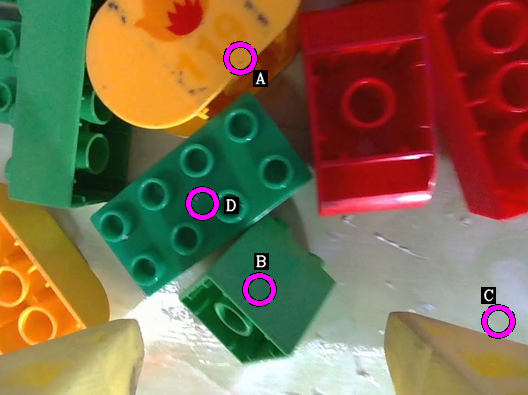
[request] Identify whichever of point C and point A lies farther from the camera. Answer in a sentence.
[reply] Out of point C and point A, the one further from the camera is point C.
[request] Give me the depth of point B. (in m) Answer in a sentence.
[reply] As far as I can tell, point B is 0.099 meters from the camera.
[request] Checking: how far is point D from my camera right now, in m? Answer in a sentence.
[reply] The distance from the camera to point D comes out to 0.102 meters.
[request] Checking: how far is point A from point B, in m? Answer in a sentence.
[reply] The distance separating point A and point B is roughly 0.062 meters.
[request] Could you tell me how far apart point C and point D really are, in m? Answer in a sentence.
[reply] Taking depth into account, point C and point D are 0.105 meters apart.
